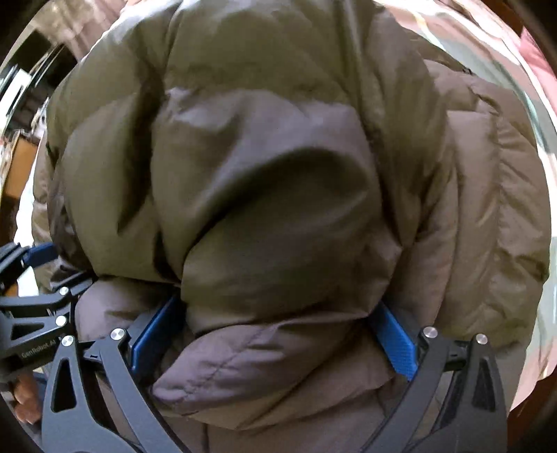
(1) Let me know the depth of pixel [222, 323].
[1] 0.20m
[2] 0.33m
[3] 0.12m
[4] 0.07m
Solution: 4
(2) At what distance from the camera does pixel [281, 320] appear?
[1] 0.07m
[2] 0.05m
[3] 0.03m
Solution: 1
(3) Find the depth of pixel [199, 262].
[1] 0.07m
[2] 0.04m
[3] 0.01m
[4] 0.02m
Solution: 1
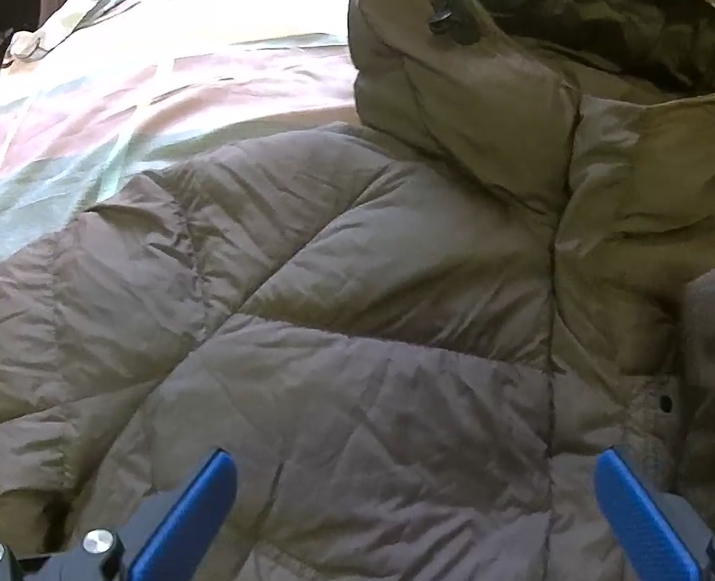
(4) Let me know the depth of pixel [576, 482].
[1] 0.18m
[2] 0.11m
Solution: 1
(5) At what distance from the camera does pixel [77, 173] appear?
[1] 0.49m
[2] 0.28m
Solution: 2
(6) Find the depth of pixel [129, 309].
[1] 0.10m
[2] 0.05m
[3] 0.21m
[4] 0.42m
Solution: 3
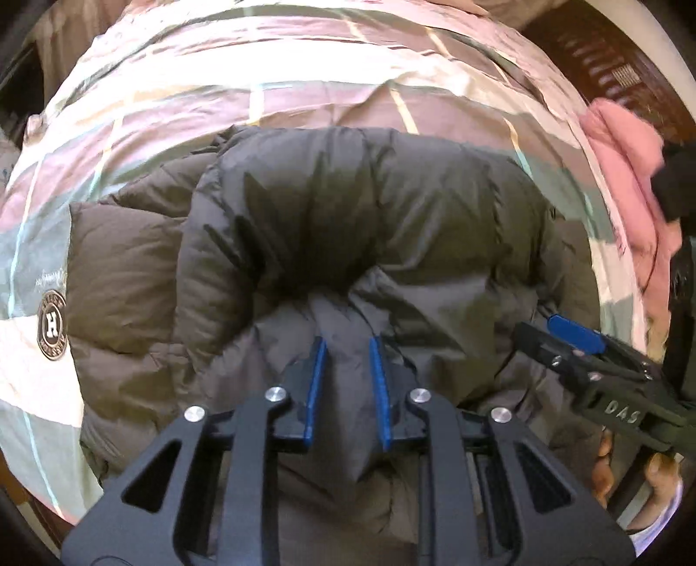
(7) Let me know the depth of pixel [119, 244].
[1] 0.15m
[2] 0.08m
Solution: 1
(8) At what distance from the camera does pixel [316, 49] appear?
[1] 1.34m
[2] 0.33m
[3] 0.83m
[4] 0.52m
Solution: 2
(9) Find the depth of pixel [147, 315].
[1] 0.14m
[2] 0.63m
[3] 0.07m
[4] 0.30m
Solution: 1
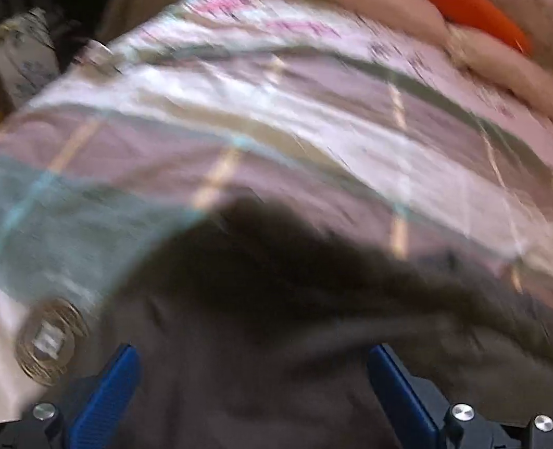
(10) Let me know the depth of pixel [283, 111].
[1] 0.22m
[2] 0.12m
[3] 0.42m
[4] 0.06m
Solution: 3
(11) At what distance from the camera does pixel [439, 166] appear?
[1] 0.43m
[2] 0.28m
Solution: 1
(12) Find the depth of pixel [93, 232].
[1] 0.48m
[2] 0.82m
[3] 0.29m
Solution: 3
